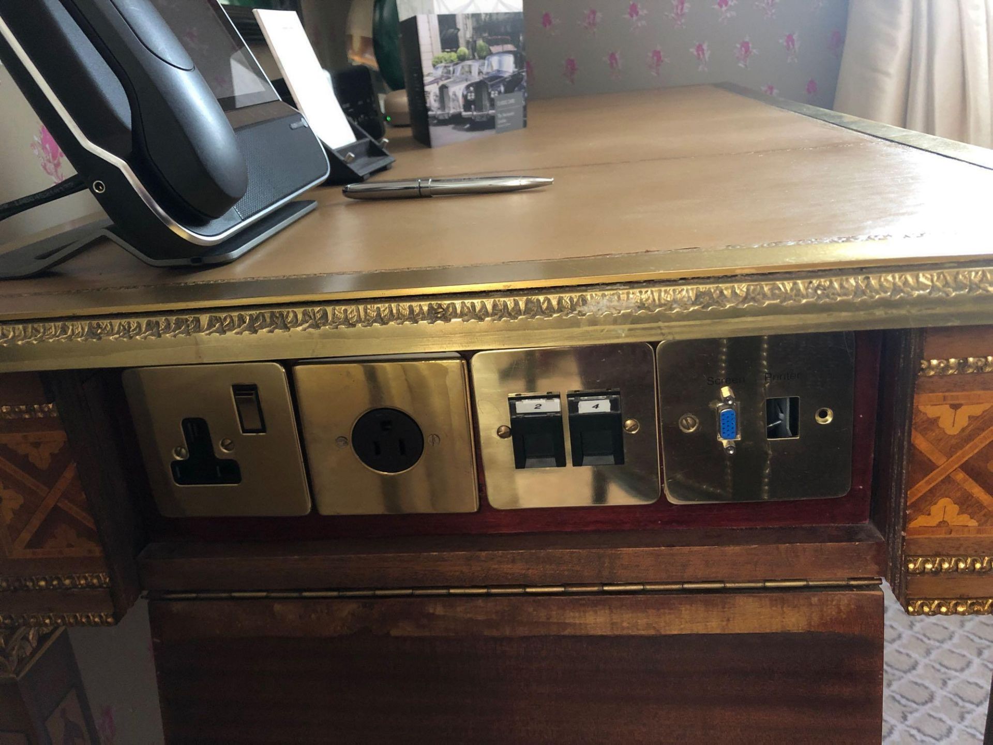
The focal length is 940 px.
true distance the brass hinge @ (510, 587) to the silver pen @ (443, 186): 26.0 centimetres
foreground pick, the brass hinge @ (510, 587) vs the silver pen @ (443, 186): The brass hinge
camera range to the us style power socket @ (388, 434): 45.3 centimetres
estimated depth of the brass socket faceplate @ (751, 393): 43.3 centimetres
